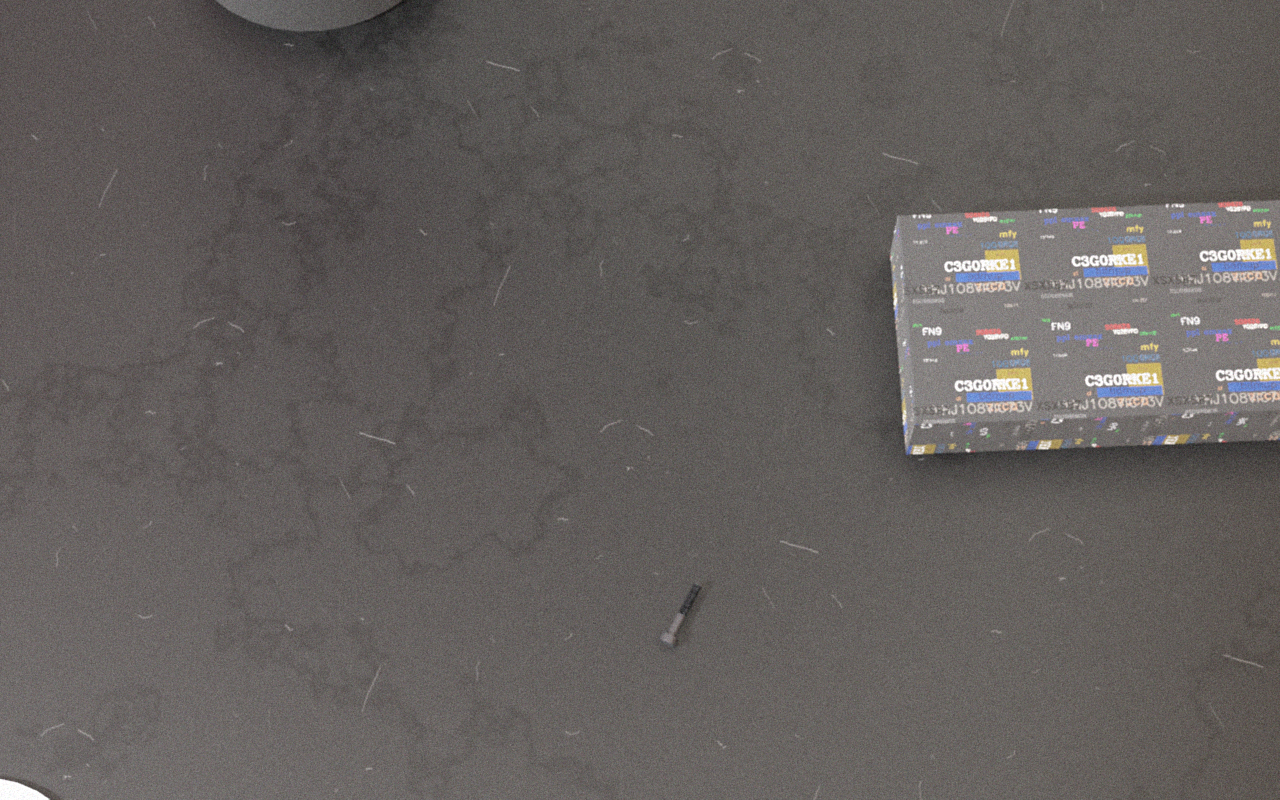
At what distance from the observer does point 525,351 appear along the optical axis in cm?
85.6

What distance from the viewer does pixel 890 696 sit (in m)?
0.802

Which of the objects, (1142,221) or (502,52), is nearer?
(1142,221)

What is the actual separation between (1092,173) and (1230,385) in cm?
12.4

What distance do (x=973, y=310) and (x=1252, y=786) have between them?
0.213 m

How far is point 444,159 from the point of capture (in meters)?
0.887

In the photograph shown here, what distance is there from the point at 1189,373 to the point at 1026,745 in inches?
6.26

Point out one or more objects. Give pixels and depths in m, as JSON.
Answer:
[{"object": "bolt", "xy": [680, 618], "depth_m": 0.809}]

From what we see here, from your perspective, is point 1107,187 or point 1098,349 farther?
point 1107,187

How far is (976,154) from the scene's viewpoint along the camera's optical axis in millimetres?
880

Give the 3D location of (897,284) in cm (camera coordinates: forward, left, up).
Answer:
(84.1, -10.6, 4.8)

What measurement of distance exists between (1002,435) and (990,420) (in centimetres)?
2.0

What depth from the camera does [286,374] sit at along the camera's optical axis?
2.807 ft

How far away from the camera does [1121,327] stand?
80.9cm

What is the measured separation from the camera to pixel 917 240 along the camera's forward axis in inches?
32.46

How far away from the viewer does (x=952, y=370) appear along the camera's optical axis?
805mm

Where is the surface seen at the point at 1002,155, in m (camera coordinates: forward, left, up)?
(0.879, -0.156, 0.105)

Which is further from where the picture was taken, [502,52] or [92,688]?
[502,52]
